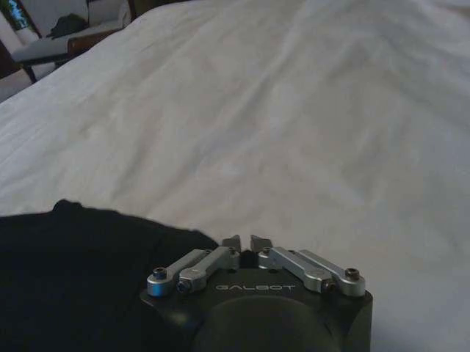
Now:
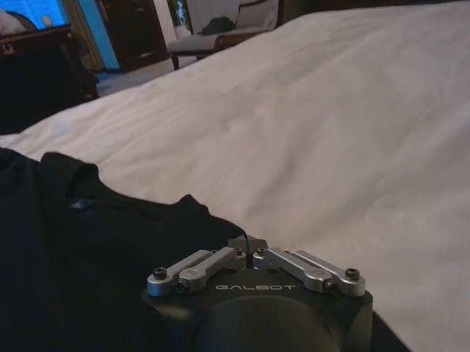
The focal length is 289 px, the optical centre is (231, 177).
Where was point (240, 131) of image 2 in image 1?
[99, 135]
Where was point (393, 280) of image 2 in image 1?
[210, 206]
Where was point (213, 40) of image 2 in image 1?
[65, 44]
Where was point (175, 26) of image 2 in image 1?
[16, 30]
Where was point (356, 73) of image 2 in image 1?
[191, 65]
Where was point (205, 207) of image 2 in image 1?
[79, 203]
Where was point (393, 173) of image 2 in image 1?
[212, 139]
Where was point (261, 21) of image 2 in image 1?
[116, 15]
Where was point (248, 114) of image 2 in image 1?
[105, 118]
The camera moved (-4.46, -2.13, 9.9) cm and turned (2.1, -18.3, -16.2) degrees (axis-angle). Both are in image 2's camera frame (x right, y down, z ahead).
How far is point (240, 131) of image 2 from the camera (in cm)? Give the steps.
In image 1: (99, 135)
Lens distortion: small
Without the rotation = (99, 135) rotated by (-2.1, 18.3, 16.2) degrees = (212, 129)
Disparity in x = 212 - 240 = -28 px
Pixels from centre = 212 - 231 = -19 px
Depth = (focal length × move right - pixels from centre × move ahead) / disparity = (289 × (-4.46) - (-19) × 9.9) / (-28) = (-1288.94 - (-188.1)) / (-28) = -1100.84 / (-28) = 39.3 cm
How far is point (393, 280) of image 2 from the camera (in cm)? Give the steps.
In image 1: (210, 206)
Lens distortion: small
Without the rotation = (210, 206) rotated by (-2.1, 18.3, 16.2) degrees = (293, 224)
Disparity in x = 293 - 393 = -100 px
Pixels from centre = 293 - 231 = 62 px
Depth = (focal length × move right - pixels from centre × move ahead) / disparity = (289 × (-4.46) - 62 × 9.9) / (-100) = (-1288.94 - 613.8) / (-100) = -1902.74 / (-100) = 19.0 cm
